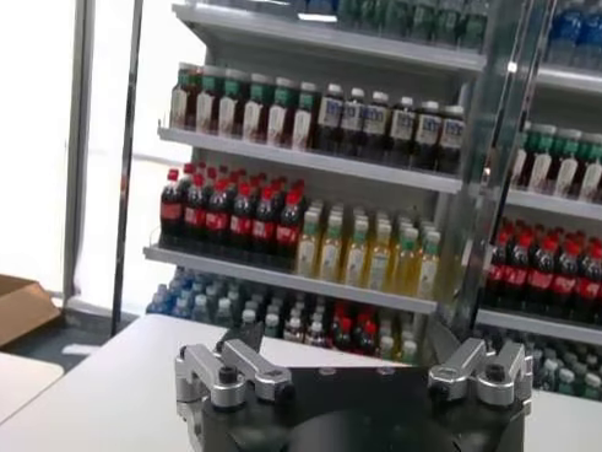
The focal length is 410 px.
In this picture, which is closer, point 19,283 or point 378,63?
point 378,63

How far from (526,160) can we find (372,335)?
0.673m

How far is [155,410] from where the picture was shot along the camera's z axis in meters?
0.472

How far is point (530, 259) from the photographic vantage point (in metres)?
1.143

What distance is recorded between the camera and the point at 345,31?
1.112 m

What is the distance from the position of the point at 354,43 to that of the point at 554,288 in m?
0.899

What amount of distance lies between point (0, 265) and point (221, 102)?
1619 mm

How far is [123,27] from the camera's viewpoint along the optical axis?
178.7 cm

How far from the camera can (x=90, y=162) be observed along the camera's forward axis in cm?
190.6

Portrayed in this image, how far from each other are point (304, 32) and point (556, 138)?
30.23 inches

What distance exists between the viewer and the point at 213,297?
129.0 centimetres

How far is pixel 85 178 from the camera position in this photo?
191.4cm

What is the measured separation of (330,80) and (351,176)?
1.111 ft

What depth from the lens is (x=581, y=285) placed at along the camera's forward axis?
43.77 inches

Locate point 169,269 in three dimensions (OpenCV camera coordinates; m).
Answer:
(-0.609, 0.203, 1.918)

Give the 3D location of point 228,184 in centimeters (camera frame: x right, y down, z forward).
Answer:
(-21.8, -12.5, 125.1)

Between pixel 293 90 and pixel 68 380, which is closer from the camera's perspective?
pixel 68 380

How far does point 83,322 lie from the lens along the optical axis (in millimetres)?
2026

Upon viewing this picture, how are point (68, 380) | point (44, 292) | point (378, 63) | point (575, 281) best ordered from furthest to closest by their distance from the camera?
point (44, 292) > point (378, 63) > point (575, 281) > point (68, 380)

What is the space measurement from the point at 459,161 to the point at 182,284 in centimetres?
96.0

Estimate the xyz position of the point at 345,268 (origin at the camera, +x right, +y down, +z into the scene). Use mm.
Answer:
(131, 124, 1185)

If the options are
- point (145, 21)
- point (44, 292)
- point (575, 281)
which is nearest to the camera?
point (575, 281)

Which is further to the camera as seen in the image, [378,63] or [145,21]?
[145,21]
